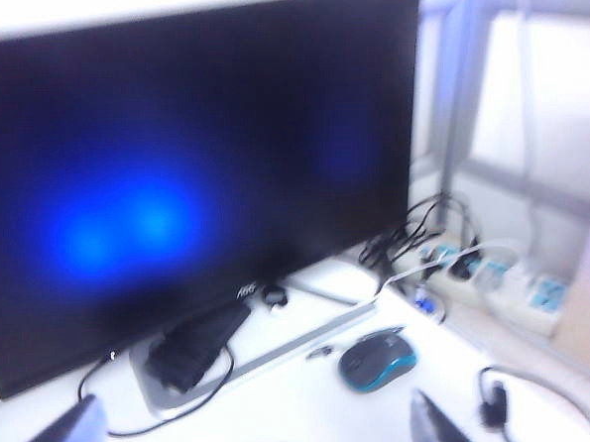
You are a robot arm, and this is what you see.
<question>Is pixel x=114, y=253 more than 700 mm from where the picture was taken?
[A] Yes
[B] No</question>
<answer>[B]</answer>
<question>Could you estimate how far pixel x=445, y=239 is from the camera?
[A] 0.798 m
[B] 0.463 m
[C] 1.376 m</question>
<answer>[A]</answer>
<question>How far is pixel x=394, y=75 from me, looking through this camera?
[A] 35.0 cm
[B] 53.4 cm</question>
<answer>[B]</answer>
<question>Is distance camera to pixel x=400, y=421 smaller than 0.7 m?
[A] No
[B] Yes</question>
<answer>[B]</answer>
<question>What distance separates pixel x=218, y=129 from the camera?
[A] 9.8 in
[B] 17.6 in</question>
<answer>[B]</answer>
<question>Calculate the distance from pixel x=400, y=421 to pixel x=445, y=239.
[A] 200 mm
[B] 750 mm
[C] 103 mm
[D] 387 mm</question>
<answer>[D]</answer>
